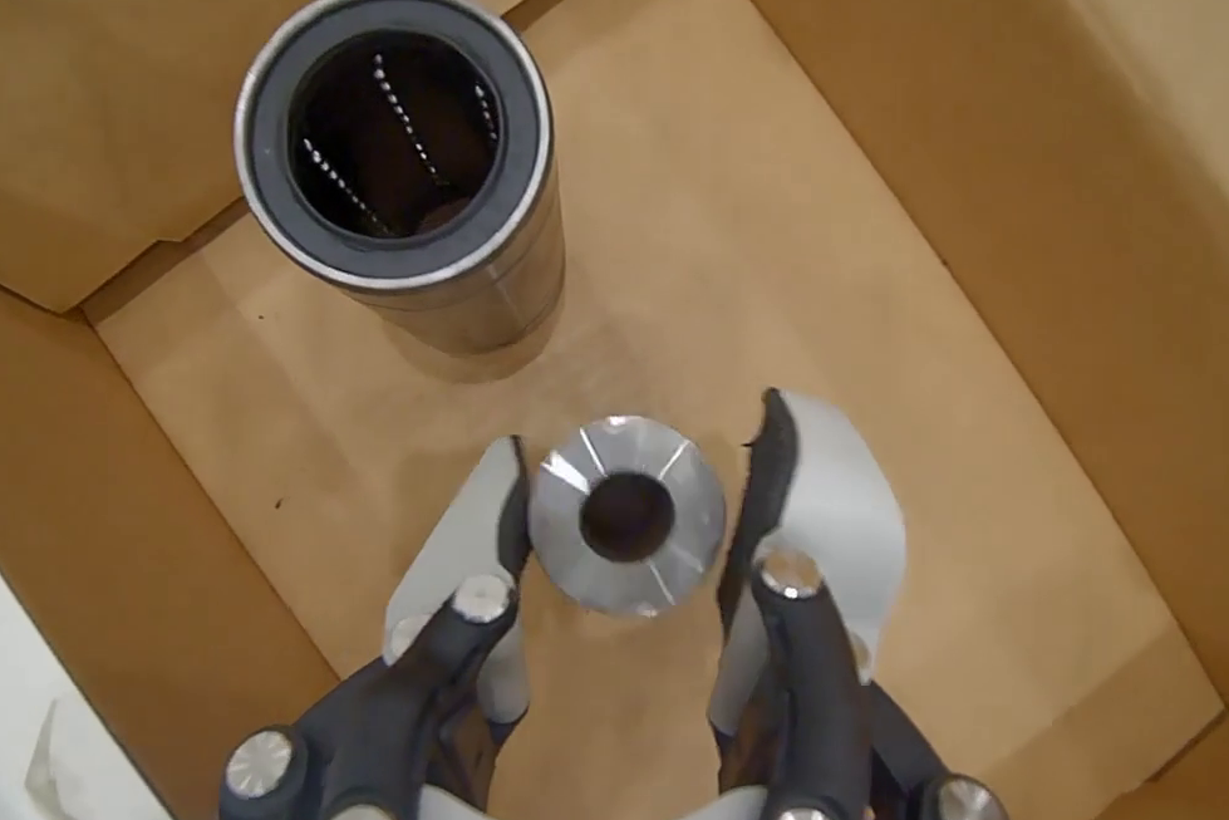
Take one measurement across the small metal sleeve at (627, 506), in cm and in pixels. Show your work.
Actual span ≈ 3.6 cm
Edge pixels: (621, 615), (633, 417)
Span in pixels = sqrt((633 - 621)^2 + (615 - 417)^2) = 198 px
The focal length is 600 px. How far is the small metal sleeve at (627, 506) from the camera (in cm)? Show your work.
Depth = focal length * actual span / span in pixels = 600 * 3.6 / 198 = 10.9 cm
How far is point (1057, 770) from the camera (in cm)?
16.0
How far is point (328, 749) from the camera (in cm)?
7.3
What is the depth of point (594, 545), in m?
0.11
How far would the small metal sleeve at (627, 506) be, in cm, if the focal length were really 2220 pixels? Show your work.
Depth = focal length * actual span / span in pixels = 2220 * 3.6 / 198 = 40.4 cm
